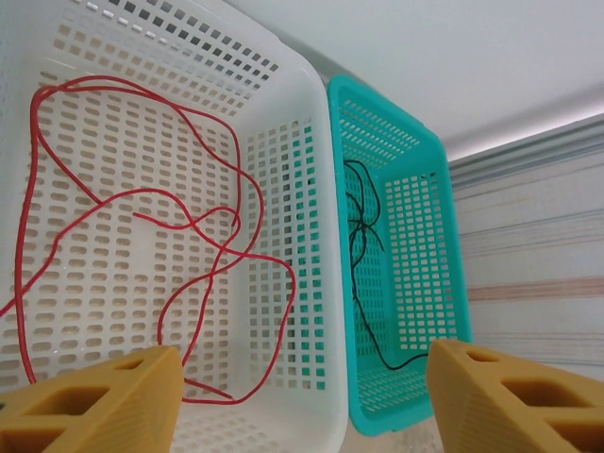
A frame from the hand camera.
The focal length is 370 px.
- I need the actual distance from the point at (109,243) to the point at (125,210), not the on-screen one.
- about 3.1 centimetres
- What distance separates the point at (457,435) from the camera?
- about 7.8 centimetres
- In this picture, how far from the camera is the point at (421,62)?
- about 51.7 centimetres
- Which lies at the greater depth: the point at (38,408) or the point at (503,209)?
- the point at (503,209)
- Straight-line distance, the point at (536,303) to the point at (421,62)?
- about 45.4 centimetres
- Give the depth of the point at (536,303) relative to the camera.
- about 63.5 centimetres
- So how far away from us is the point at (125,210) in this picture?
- about 30.0 centimetres
